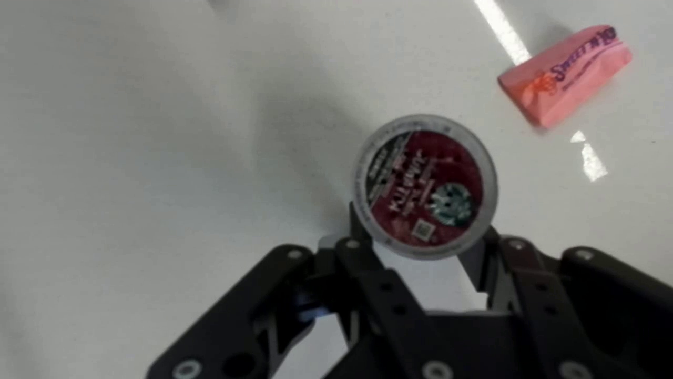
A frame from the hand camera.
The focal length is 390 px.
what is distance of the coffee pod at [425, 186] to the camera
A. 0.243 meters B. 0.127 meters
B

What's nearer the camera in this picture, the point at [101, 127] or the point at [432, 361]?
A. the point at [101, 127] B. the point at [432, 361]
B

From the point at [126, 226], how far is the coffee pod at [425, 186]?
A. 0.291 meters B. 0.593 meters C. 0.143 meters D. 0.070 meters
C

Tell me the distance from the camera to the point at [558, 325].
A. 0.023 meters B. 0.084 meters C. 0.160 meters D. 0.044 meters
B

Work out how far the point at [126, 226] is from the camera's viewpoint.
A. 0.428 meters B. 0.280 meters C. 0.183 meters
C

What's the camera depth reading for the point at [58, 98]?
A. 0.193 meters B. 0.279 meters C. 0.093 meters D. 0.134 meters
A

